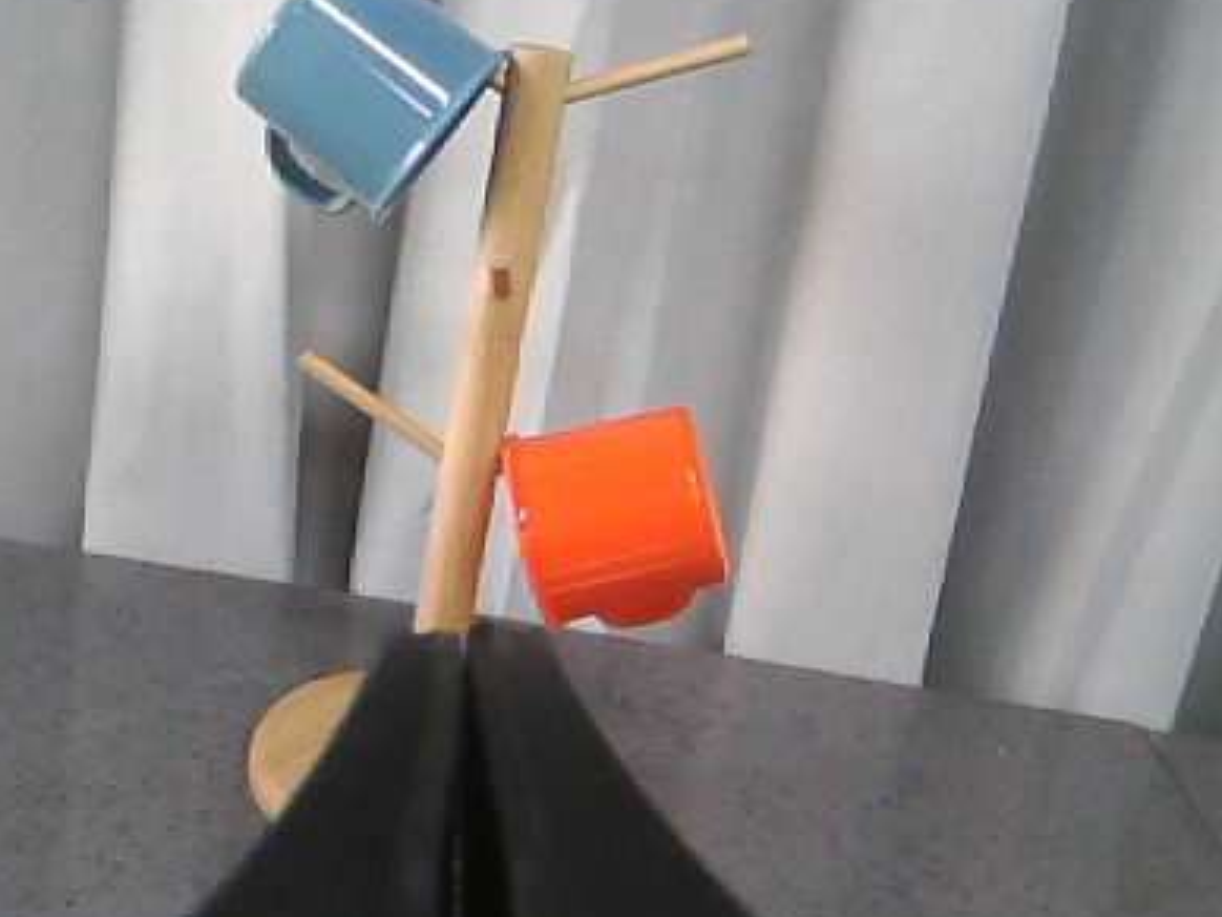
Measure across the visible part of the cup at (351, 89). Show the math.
Physical span ≈ 6.9 cm
Edges: (268, 27), (435, 151)
Span in pixels = √((435 − 268)² + (151 − 27)²) = 208 px
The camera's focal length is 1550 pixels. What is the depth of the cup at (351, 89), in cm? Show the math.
Distance from the camera = focal length × physical span ÷ span in pixels = 1550 × 6.9 ÷ 208 = 51.4 cm
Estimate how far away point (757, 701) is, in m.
0.70
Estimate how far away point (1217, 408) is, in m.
0.68
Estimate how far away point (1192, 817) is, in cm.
67.1
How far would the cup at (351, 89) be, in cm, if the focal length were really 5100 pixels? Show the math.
Distance from the camera = focal length × physical span ÷ span in pixels = 5100 × 6.9 ÷ 208 = 169.2 cm
